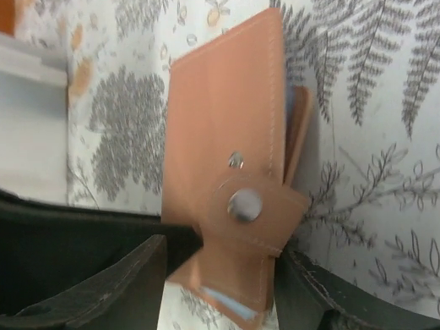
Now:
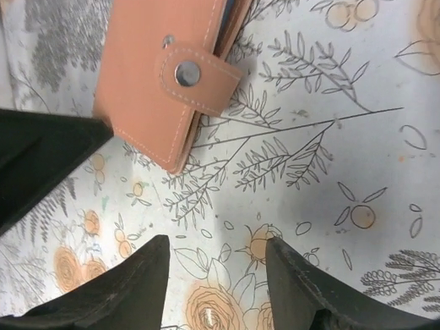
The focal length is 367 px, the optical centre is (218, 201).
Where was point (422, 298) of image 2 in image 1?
out of view
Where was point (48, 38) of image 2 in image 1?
[111, 144]
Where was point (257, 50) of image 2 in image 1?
[368, 241]
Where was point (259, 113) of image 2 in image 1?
hidden
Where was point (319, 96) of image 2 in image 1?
out of view
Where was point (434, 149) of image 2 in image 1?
out of view
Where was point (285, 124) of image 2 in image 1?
out of view
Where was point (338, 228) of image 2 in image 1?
out of view
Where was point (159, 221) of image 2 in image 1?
out of view
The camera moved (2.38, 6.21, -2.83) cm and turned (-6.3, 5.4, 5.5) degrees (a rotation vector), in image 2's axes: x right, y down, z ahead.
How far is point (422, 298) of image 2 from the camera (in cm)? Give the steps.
Match in image 1: out of view, so can't triangulate
Depth ≈ 13.0 cm
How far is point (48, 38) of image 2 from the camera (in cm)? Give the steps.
Match in image 1: (111, 144)
Lens distortion: small
Without the rotation = (111, 144) rotated by (6.3, -5.4, -5.5) degrees = (62, 112)
Parallax in y = 112 - 38 = 74 px
Pixels from centre = 112 - 201 = -89 px
Depth = (focal length · move down - pixels from centre · move ahead) / parallax = (367 · 6.21 - (-89) · (-2.83)) / 74 = (2279.07 - 251.87) / 74 = 2027.2 / 74 = 27.4 cm
